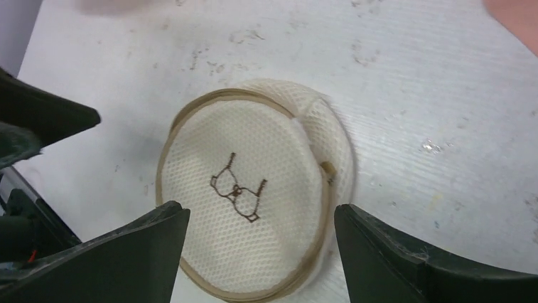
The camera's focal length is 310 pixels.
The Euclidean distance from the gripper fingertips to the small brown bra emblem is one hundred millimetres.
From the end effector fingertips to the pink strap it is one hundred ninety-five millimetres.
